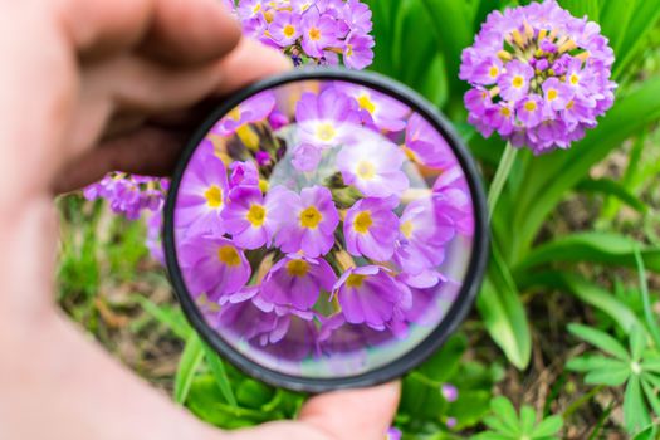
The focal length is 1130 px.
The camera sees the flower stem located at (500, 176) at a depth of 54.2cm.
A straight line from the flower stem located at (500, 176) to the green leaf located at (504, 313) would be 9.9cm long.
